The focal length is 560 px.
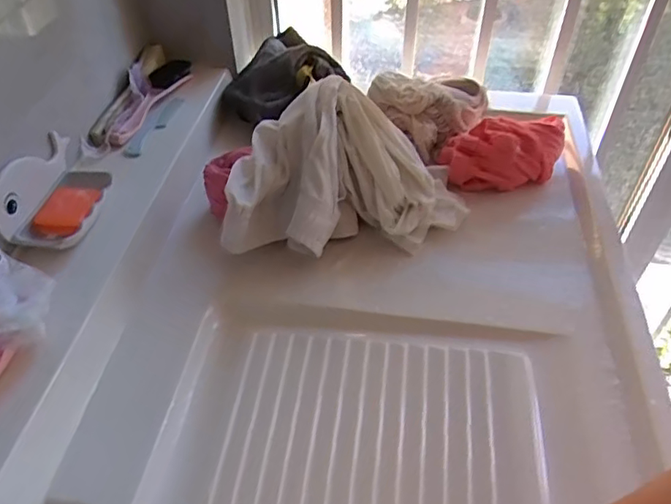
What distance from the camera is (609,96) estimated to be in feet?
3.277

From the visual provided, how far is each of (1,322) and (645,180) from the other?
1120 millimetres

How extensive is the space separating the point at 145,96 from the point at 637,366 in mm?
725

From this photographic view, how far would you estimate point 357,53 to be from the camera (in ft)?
3.425

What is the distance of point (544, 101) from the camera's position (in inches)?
35.23

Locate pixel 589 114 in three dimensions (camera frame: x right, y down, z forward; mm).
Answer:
(468, -254, 1038)

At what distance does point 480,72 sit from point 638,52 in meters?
0.265

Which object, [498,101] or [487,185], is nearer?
[487,185]

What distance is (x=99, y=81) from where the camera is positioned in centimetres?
76.9

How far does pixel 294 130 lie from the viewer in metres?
0.610

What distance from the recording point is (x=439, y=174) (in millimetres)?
735

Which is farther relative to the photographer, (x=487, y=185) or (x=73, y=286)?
(x=487, y=185)

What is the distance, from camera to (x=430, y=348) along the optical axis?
1.927 feet

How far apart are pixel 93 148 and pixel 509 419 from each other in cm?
61.3

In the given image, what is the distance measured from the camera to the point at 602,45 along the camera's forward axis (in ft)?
3.076

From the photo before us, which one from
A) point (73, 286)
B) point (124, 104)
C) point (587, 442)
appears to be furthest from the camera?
point (124, 104)

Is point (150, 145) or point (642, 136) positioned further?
point (642, 136)

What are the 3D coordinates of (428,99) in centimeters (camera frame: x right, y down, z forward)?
(12.3, -20.2, 73.9)

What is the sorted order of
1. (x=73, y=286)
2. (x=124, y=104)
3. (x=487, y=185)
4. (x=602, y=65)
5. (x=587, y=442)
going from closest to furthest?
1. (x=587, y=442)
2. (x=73, y=286)
3. (x=487, y=185)
4. (x=124, y=104)
5. (x=602, y=65)

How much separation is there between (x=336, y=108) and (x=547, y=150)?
290 mm

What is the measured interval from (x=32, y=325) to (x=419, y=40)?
33.50 inches

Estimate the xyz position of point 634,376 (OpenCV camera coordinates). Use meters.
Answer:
(0.288, 0.120, 0.543)

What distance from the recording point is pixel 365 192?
0.654 metres
